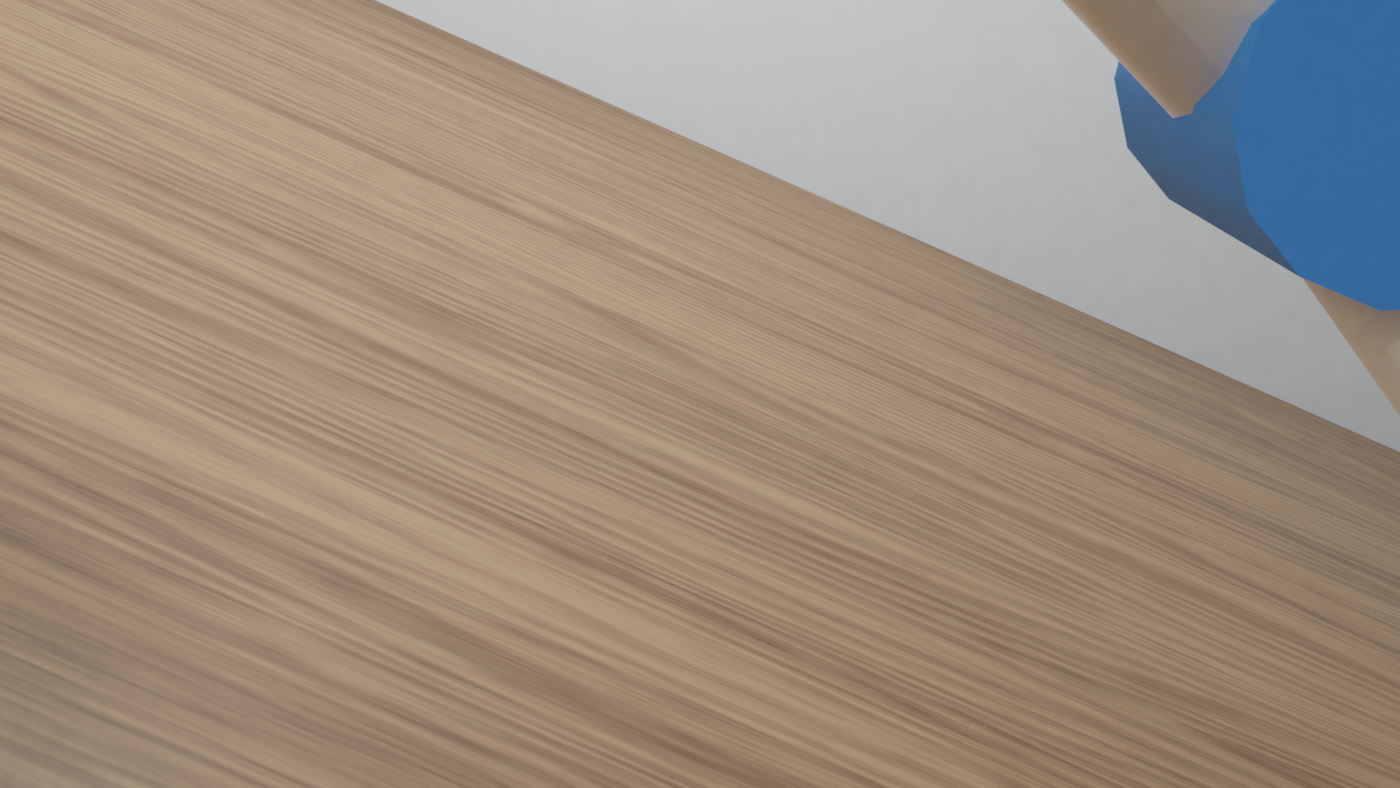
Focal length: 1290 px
farther one between the spot at (1116, 129) and the spot at (1149, 146) ... the spot at (1116, 129)
closer: the spot at (1157, 7) or the spot at (610, 508) ... the spot at (1157, 7)
real distance the spot at (1149, 146) to the spot at (1116, 129) ... 74.0 in
the spot at (1143, 190) camera distance ... 79.9 in
3D distance between the spot at (413, 342) and the spot at (1117, 558) ... 22.1 in
Euclidean distance the spot at (1143, 190) to the spot at (610, 508) ... 61.0 in
the spot at (413, 342) observed depth ... 32.7 in
